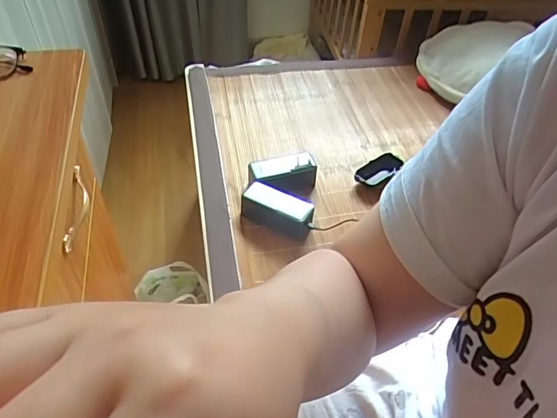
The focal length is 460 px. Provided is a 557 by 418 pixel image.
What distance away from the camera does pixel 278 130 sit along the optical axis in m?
1.008

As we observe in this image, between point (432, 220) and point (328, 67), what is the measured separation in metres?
0.939

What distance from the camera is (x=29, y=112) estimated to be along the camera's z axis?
47.9 centimetres

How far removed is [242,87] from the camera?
1.114 metres

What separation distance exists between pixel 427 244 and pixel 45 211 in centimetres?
30.2

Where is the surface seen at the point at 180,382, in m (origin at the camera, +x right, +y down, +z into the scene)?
(-0.023, 0.041, 0.109)

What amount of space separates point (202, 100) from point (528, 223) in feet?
3.373

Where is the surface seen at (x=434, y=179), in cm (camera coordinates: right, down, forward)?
(10.3, -1.9, 30.4)

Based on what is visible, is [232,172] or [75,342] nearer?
[75,342]

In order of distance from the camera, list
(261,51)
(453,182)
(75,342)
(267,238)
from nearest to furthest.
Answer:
(75,342) < (453,182) < (267,238) < (261,51)

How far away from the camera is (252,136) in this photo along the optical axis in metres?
0.983

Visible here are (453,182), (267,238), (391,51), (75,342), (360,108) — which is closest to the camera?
(75,342)

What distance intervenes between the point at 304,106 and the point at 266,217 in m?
0.338

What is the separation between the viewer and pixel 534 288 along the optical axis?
0.259 metres

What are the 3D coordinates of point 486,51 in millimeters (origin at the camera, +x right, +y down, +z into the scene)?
(498, -378, 1108)

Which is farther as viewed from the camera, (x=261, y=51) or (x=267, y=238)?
(x=261, y=51)

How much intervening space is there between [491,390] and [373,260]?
120 mm

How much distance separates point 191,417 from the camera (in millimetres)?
106

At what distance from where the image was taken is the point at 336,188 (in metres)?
0.910

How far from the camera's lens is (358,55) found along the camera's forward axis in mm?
1330

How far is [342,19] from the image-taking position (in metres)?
1.410

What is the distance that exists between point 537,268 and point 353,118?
2.790 feet

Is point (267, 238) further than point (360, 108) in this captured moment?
No
